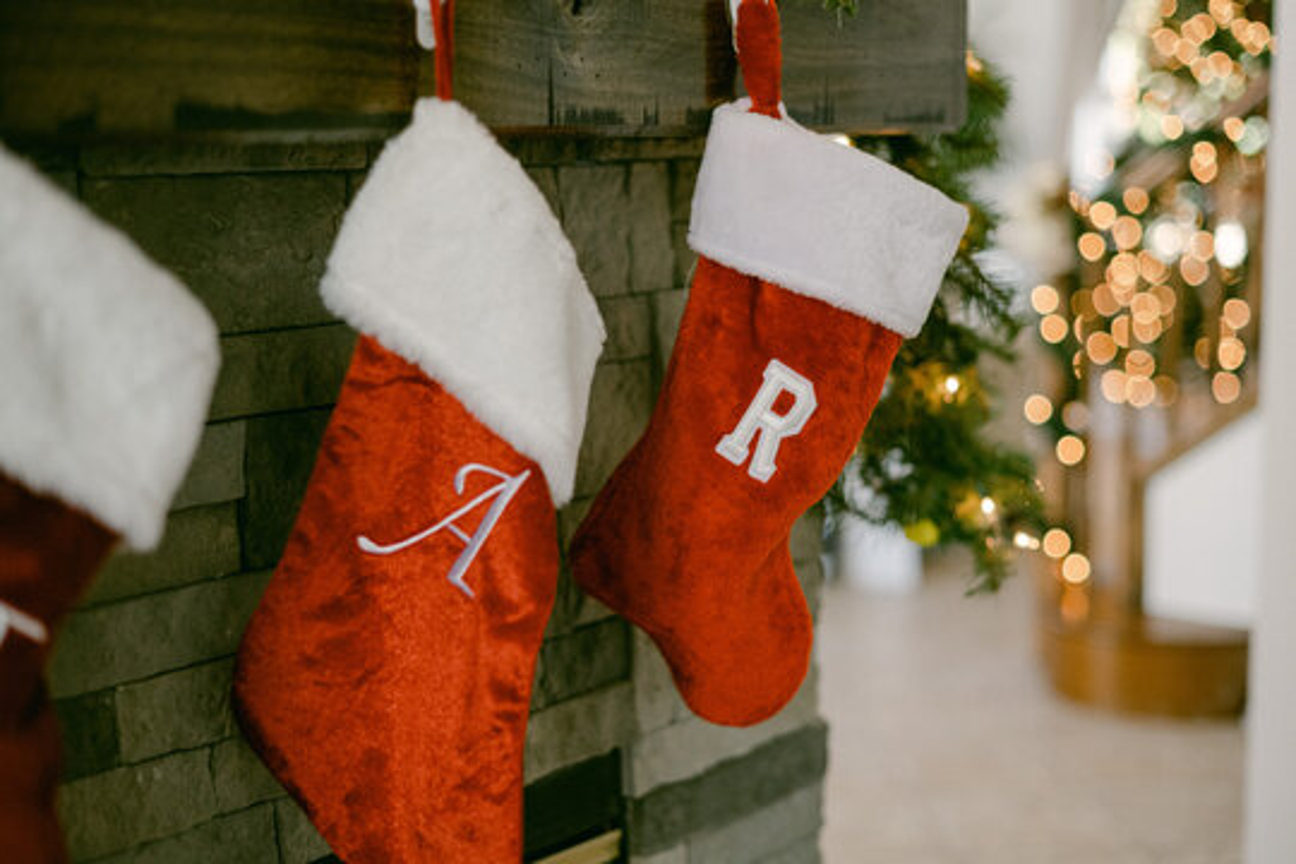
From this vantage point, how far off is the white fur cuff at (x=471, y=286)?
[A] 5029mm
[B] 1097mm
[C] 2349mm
B
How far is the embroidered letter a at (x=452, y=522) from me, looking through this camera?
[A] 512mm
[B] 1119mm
B
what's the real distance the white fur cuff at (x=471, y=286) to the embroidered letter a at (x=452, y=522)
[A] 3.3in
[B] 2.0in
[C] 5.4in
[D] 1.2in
C
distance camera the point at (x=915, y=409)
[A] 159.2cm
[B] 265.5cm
A
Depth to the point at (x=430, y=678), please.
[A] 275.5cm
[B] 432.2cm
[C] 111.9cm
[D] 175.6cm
C
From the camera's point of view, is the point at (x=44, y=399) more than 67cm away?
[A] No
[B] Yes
B
